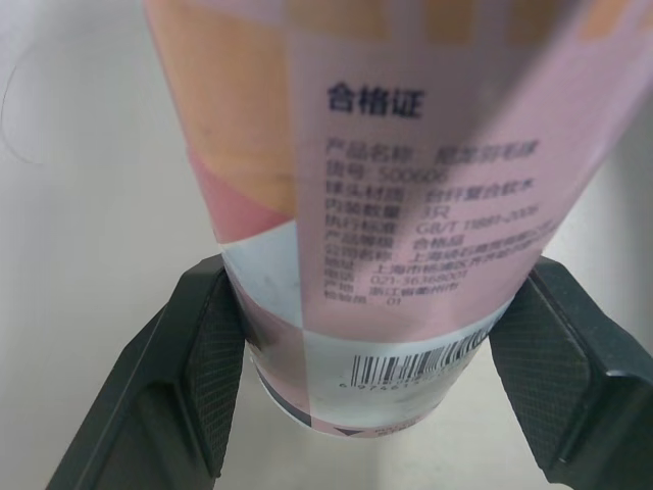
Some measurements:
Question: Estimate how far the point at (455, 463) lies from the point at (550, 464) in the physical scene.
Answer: Approximately 1.5in.

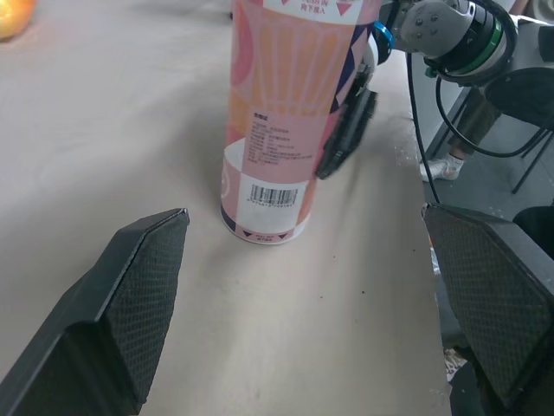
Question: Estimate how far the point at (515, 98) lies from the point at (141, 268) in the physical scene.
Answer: Approximately 15.0in.

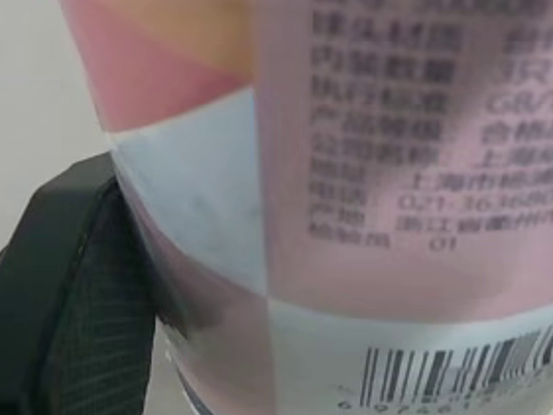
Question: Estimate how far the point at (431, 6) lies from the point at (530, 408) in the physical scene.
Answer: Approximately 1.8in.

